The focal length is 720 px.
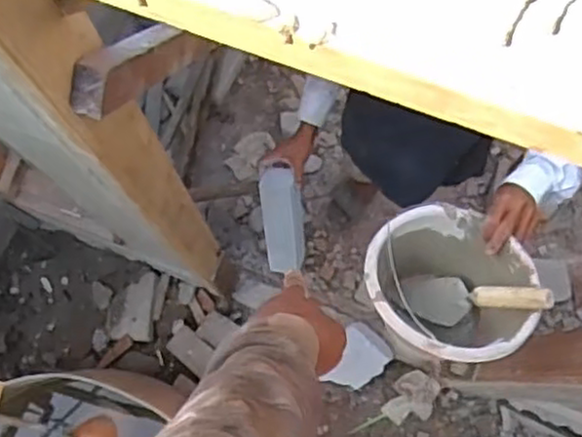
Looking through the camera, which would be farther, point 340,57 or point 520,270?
point 520,270

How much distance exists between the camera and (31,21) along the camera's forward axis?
2.118 ft

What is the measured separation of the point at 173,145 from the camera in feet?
8.958

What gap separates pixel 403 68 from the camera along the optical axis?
0.401m

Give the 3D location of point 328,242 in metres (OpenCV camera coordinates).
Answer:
(0.138, 0.089, 2.662)

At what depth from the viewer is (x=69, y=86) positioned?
2.520 ft

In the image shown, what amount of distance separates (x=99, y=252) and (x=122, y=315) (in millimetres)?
272

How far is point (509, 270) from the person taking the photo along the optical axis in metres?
1.152

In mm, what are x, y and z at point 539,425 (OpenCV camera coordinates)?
(857, 714, 2479)

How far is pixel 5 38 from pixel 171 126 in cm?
209.6

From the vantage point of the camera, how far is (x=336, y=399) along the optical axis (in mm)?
2624

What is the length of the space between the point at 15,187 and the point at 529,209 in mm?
1475

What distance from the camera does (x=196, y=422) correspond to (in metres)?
0.389

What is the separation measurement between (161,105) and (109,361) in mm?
1014

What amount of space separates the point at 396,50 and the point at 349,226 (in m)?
2.247

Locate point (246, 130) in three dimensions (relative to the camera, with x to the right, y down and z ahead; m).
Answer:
(-0.176, -0.346, 2.808)

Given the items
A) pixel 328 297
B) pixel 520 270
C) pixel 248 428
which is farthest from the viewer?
pixel 328 297

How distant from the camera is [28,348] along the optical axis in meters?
2.698

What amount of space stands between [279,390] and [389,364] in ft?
7.091

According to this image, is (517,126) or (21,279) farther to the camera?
(21,279)

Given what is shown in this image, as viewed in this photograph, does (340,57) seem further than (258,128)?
No

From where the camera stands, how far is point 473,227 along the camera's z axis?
114.2 centimetres

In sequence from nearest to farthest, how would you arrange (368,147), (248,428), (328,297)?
(248,428) → (368,147) → (328,297)
